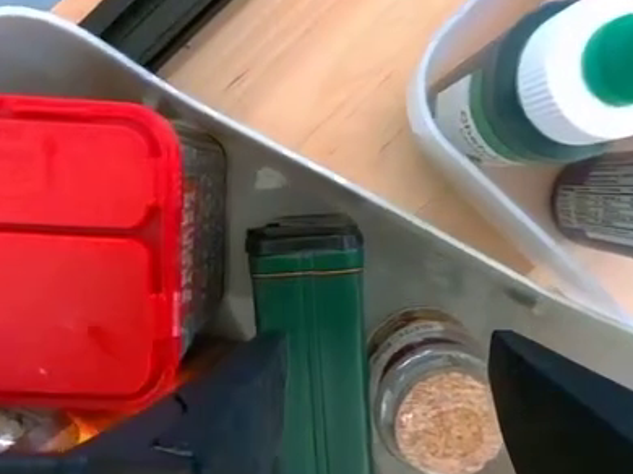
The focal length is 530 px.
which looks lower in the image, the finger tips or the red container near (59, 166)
The finger tips.
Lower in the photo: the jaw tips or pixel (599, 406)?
Pixel (599, 406).
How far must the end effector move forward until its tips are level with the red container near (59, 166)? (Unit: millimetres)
Approximately 6 mm.
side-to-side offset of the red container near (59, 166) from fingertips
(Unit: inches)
Left 2.6 in.
